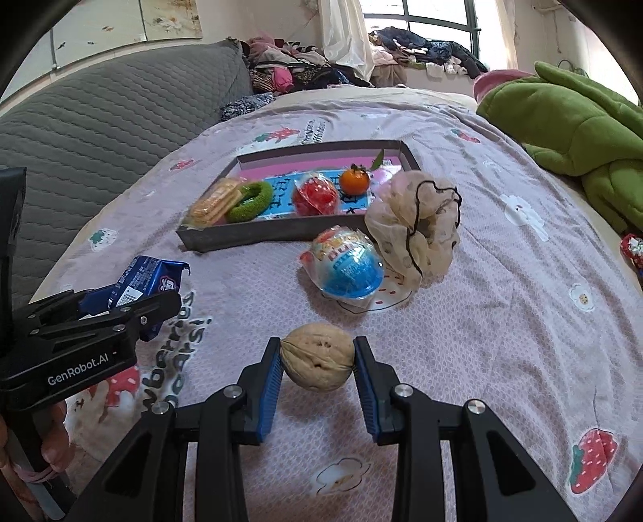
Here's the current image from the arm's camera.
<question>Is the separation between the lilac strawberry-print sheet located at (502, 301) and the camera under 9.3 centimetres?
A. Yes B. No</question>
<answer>B</answer>
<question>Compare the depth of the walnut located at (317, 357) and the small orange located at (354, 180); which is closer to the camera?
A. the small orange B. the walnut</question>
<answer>B</answer>
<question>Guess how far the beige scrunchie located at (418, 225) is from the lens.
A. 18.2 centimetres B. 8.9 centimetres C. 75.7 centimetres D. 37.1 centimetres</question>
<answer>A</answer>
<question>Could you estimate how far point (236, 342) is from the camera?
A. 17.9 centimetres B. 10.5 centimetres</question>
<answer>A</answer>
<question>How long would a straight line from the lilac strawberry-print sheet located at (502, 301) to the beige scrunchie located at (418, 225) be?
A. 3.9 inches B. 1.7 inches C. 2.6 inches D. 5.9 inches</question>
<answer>A</answer>
